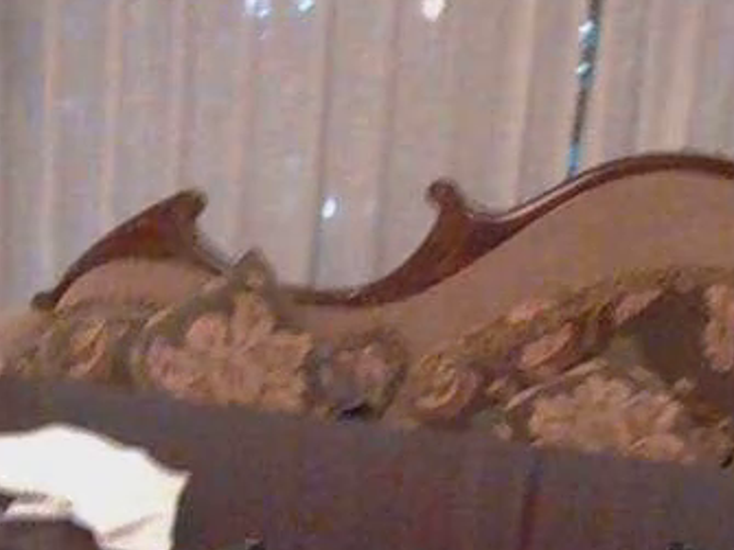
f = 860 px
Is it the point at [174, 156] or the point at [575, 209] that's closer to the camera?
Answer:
point at [575, 209]
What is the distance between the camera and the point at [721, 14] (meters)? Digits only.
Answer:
2.33
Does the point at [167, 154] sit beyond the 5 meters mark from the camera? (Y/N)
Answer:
N
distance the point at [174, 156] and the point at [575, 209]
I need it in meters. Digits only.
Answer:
1.28
